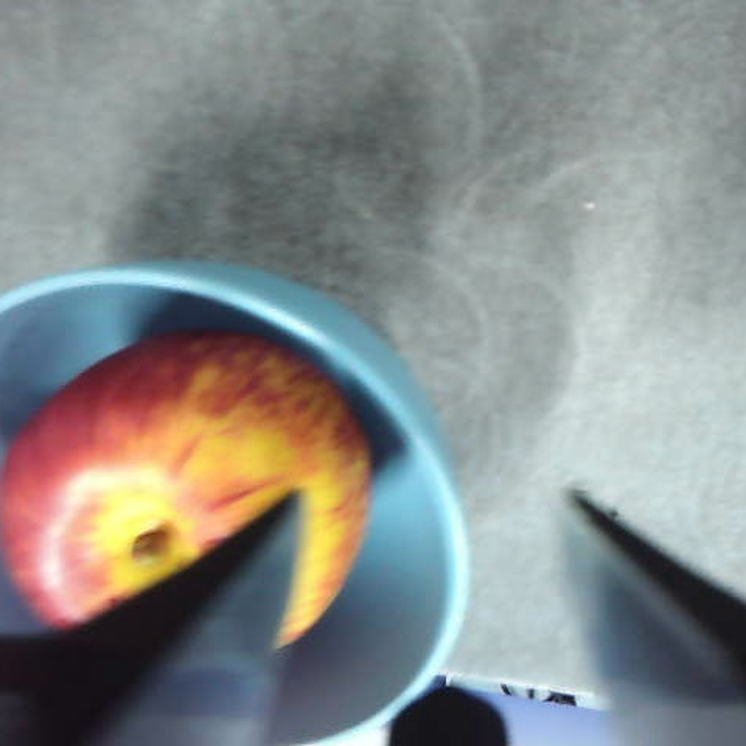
[request] What left-right and up-down translation of the end effector aligns it with the apple, leaving depth alone? (Unit: cm)
[reply] left 4.7 centimetres; up 1.5 centimetres
[request] Estimate the left/right move needed to align the gripper with the blue bowl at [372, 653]. (Unit: cm)
[reply] left 0.8 centimetres
